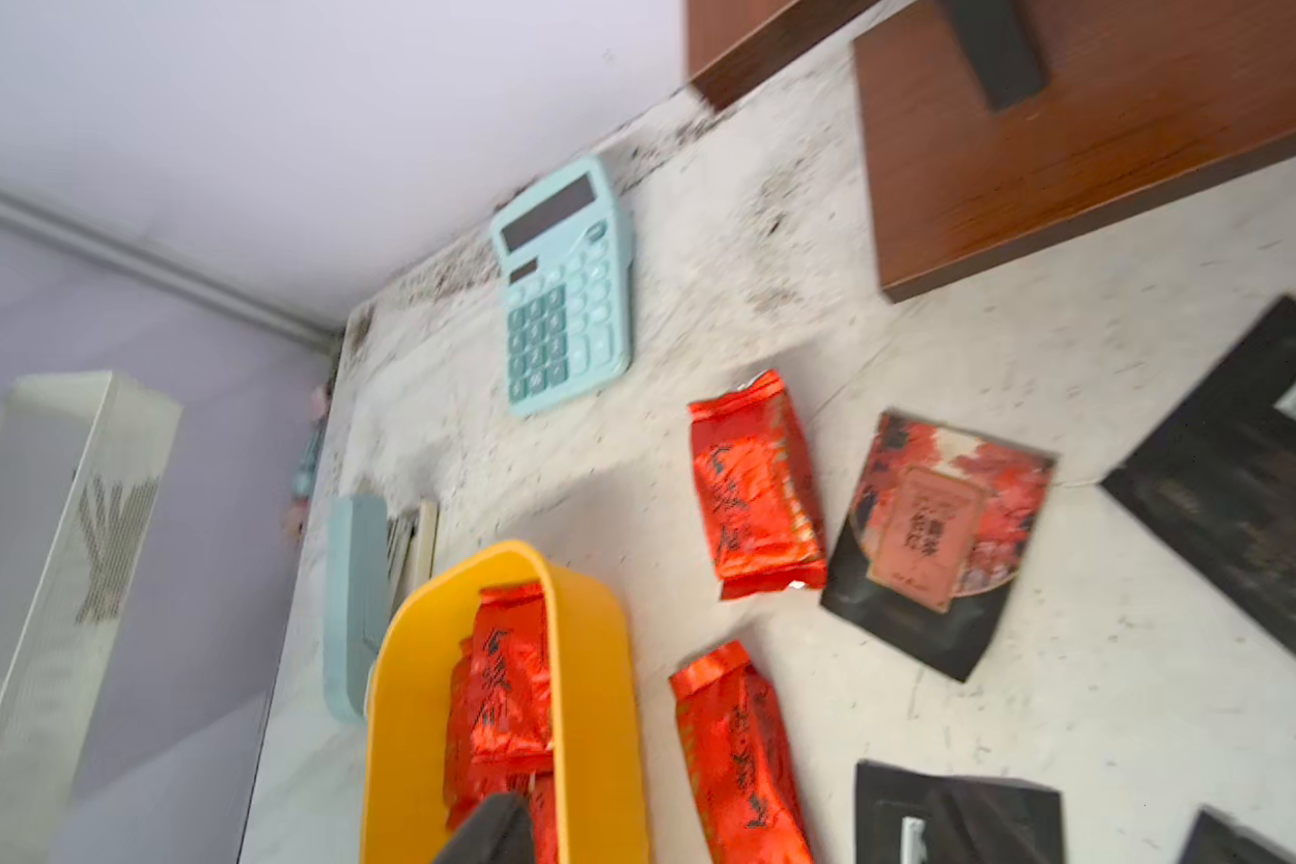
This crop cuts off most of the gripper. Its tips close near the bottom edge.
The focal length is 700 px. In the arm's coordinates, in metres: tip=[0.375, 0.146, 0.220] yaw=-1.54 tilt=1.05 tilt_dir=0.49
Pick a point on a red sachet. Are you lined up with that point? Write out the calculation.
Red sachet: at (731, 725)
Where the gripper would land if it went straight down: (1086, 797)
Error right in the picture: about -0.143 m
Error up in the picture: about 0.024 m
Picture right, in the arm's axes = (cos(yaw), sin(yaw)) = (cos(-1.54), sin(-1.54)) = (0.031, -1.000)
Picture up, in the arm's axes = (-sin(yaw), cos(yaw)) = (1.000, 0.031)
Move = error right * picture right + error up * picture up = -0.143 * (0.031, -1.000) + 0.024 * (1.000, 0.031) = (0.020, 0.144) m
Target = tip + move = (0.375, 0.146) + (0.020, 0.144) = (0.395, 0.290) m
Length of the move = sqrt(0.020^2 + 0.144^2) = 0.145 m
Lined up (within 0.02 m)? 0.145 >= 0.02, so no
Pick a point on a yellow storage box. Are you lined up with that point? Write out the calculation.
Yellow storage box: at (600, 777)
Where the gripper would land if it went straight down: (1086, 797)
Error right in the picture: about -0.196 m
Error up in the picture: about 0.003 m
Picture right, in the arm's axes = (cos(yaw), sin(yaw)) = (cos(-1.54), sin(-1.54)) = (0.031, -1.000)
Picture up, in the arm's axes = (-sin(yaw), cos(yaw)) = (1.000, 0.031)
Move = error right * picture right + error up * picture up = -0.196 * (0.031, -1.000) + 0.003 * (1.000, 0.031) = (-0.003, 0.196) m
Target = tip + move = (0.375, 0.146) + (-0.003, 0.196) = (0.372, 0.342) m
Length of the move = sqrt((-0.003)^2 + 0.196^2) = 0.196 m
Lined up (within 0.02 m)? 0.196 >= 0.02, so no
